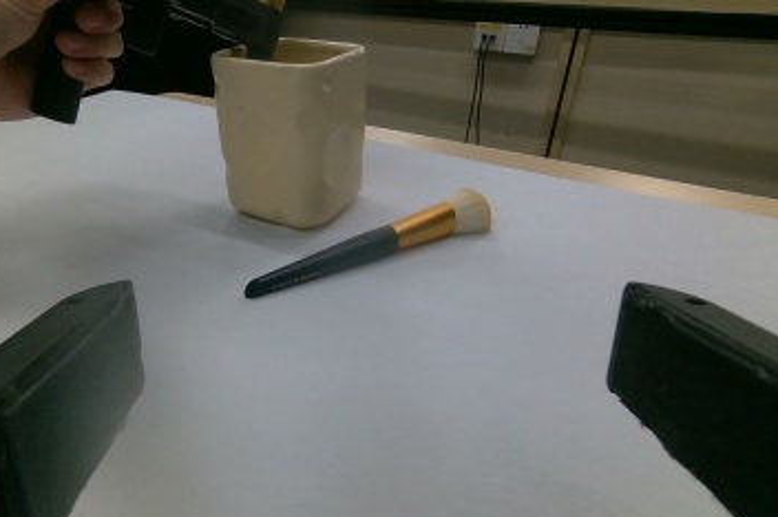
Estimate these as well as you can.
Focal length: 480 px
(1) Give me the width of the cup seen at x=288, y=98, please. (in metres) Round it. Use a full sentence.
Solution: Side to side, the width of the cup seen at x=288, y=98 is about 0.10 metres.
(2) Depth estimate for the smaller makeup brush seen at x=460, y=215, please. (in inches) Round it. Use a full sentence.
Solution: Relative to the camera, the smaller makeup brush seen at x=460, y=215 sits at a depth of 12 inches.
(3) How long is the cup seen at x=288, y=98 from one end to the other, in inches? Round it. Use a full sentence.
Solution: End to end, the cup seen at x=288, y=98 spans about 5 inches.
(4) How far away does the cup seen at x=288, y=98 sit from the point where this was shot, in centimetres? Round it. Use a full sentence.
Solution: The cup seen at x=288, y=98 appears at a camera distance of 28 centimetres.
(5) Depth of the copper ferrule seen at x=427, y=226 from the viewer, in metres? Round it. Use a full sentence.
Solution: From the lens, the copper ferrule seen at x=427, y=226 is about 0.31 metres away.
